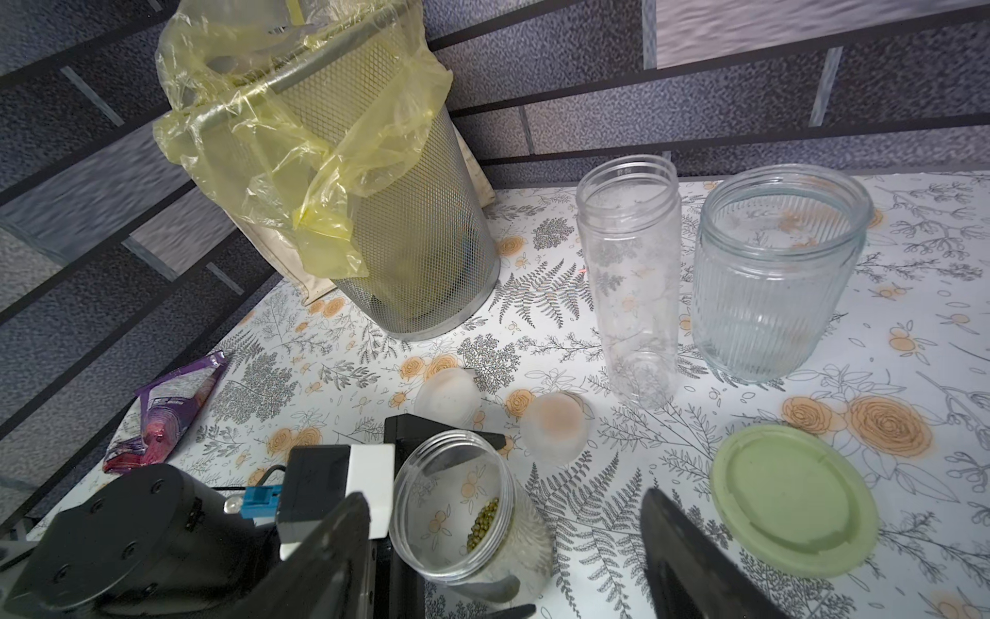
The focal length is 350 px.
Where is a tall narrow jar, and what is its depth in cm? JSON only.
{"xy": [627, 192], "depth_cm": 19.8}
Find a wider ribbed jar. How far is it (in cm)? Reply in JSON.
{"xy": [785, 217], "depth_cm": 20.8}
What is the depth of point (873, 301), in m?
0.279
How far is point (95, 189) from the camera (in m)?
0.484
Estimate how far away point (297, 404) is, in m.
0.435
